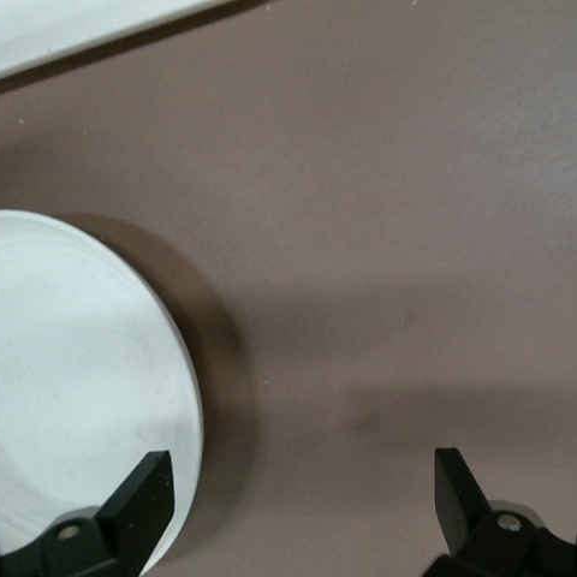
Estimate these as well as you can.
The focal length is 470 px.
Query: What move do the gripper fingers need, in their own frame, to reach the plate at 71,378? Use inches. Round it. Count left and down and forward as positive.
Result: (5, 0, 3)
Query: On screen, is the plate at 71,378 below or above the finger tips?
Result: above
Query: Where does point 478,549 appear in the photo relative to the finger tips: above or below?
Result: below
